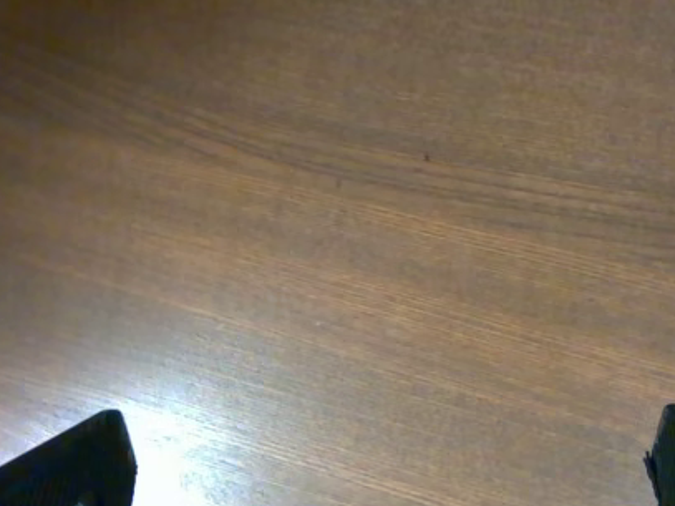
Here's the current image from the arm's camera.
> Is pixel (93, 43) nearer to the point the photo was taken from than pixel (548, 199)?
no
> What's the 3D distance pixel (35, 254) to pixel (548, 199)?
approx. 36.2 cm
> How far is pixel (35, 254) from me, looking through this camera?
approx. 41.8 cm
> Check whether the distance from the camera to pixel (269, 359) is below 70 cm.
yes
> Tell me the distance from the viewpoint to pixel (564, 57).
approx. 30.4 cm
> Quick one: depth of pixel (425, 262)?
approx. 32.4 cm
